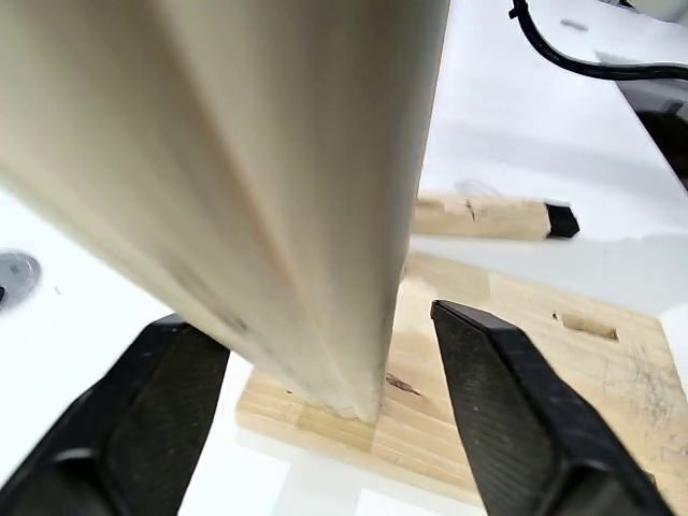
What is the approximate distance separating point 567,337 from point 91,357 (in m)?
0.292

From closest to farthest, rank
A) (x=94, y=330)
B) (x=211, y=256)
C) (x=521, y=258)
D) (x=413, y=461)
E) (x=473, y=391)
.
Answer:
(x=211, y=256), (x=473, y=391), (x=413, y=461), (x=94, y=330), (x=521, y=258)

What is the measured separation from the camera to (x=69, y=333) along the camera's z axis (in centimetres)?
20.6

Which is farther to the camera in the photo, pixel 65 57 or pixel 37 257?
pixel 37 257

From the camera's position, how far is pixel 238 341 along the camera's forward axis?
0.237ft

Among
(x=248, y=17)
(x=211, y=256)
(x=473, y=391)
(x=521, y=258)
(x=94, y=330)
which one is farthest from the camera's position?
(x=521, y=258)

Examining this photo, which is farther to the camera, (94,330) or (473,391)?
(94,330)

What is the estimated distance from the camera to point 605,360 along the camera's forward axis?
0.195 m

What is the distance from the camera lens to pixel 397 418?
0.168 metres

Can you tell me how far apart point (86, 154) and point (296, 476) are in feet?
0.582

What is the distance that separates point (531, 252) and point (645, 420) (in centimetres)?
15.0

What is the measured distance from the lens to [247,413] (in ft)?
0.537

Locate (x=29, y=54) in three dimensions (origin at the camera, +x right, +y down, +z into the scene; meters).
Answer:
(-0.029, -0.021, 0.029)

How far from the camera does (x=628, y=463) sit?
47 mm

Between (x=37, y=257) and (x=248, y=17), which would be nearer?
(x=248, y=17)

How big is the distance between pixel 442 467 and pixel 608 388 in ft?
0.361

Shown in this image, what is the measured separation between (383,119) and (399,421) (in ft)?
0.520

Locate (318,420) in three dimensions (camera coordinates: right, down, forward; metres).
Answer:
(-0.013, 0.070, 0.165)

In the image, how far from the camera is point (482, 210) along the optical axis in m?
0.279

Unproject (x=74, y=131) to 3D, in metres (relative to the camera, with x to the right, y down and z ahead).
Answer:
(-0.030, -0.017, 0.037)

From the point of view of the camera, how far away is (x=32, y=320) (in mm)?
209

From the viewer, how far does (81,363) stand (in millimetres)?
196

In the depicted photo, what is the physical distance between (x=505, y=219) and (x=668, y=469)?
19.4 centimetres
